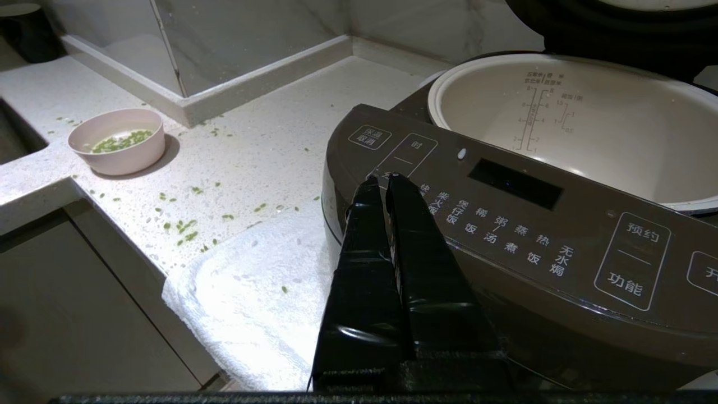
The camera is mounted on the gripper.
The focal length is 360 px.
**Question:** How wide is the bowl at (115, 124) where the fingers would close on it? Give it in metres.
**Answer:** It measures about 0.12 metres.

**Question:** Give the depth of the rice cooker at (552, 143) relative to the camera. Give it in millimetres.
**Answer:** It's 410 millimetres away.

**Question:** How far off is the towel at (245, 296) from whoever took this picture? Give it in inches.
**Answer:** Roughly 14 inches.

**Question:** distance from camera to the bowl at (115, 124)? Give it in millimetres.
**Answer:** 537 millimetres or so.

